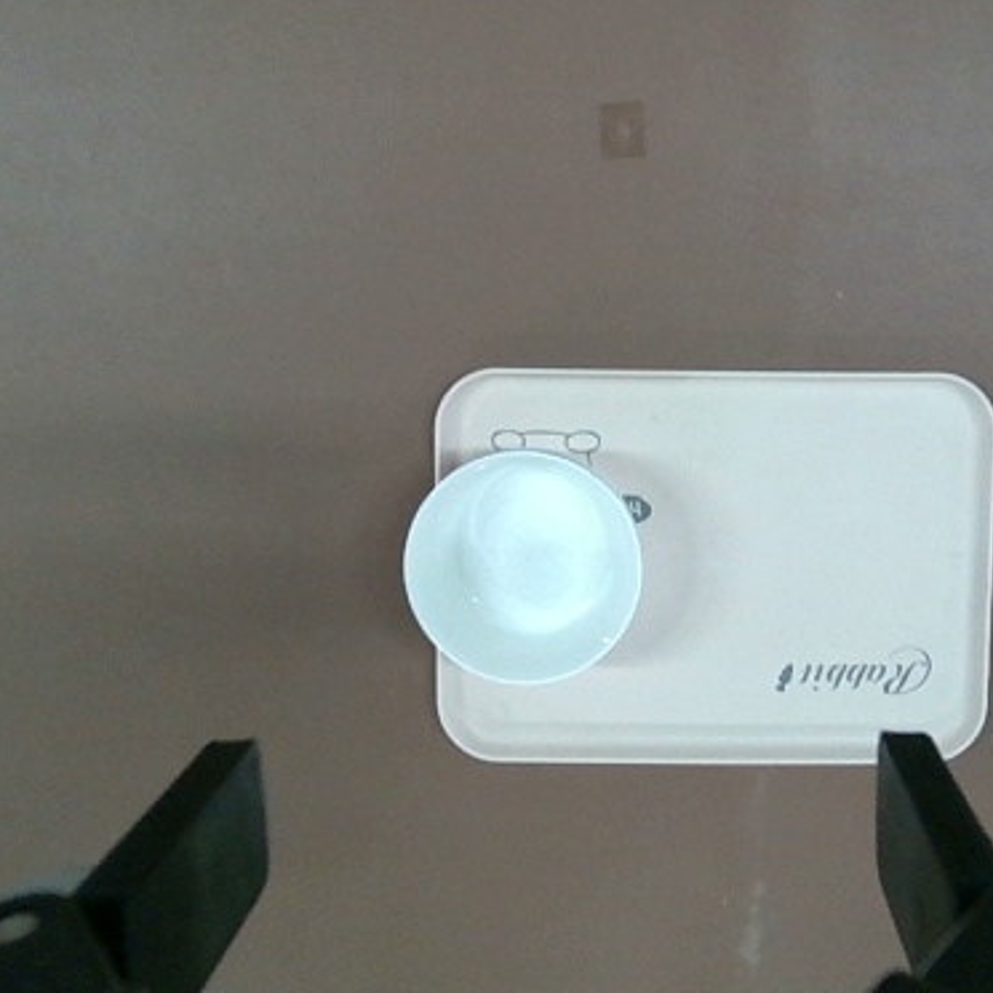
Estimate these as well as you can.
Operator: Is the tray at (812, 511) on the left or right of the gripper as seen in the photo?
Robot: right
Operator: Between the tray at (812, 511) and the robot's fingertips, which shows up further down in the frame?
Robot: the robot's fingertips
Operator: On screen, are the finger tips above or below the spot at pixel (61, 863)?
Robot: above
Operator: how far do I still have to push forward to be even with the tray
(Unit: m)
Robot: approx. 0.405 m
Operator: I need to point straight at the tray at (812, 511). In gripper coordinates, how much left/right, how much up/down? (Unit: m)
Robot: right by 0.105 m, down by 0.055 m
